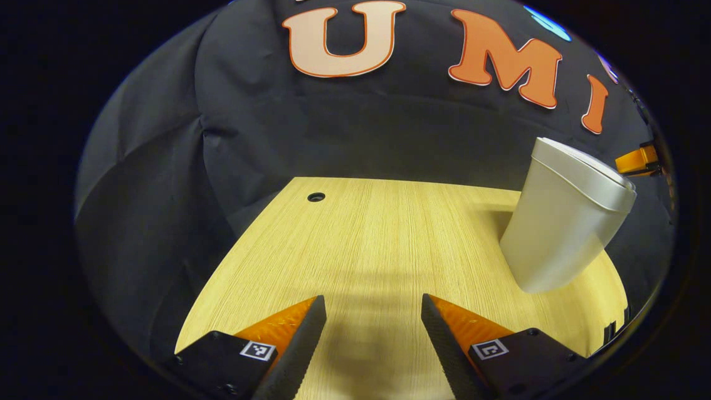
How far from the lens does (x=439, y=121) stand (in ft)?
1.348

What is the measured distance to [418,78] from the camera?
0.351 m

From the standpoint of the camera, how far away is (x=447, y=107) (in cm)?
38.4

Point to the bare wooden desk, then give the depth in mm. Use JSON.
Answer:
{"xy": [369, 235], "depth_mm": 347}

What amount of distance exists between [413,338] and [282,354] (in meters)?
0.179

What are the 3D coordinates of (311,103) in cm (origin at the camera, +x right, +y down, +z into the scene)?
(-10.8, -26.8, 42.9)

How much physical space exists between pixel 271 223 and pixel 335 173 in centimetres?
24.4

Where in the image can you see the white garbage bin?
(560, 226)

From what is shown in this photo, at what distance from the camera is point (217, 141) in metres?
0.461

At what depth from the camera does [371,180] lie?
539 millimetres

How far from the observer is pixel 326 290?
24.6 centimetres

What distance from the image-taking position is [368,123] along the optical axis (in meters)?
0.446

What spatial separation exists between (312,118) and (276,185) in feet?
0.859

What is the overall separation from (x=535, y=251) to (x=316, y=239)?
0.352m

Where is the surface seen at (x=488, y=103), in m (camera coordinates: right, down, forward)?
(0.299, -0.265, 0.337)

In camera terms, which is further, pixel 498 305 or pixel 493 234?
pixel 493 234

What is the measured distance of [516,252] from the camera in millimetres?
223

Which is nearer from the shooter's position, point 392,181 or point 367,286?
point 367,286

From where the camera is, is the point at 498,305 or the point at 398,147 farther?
the point at 398,147
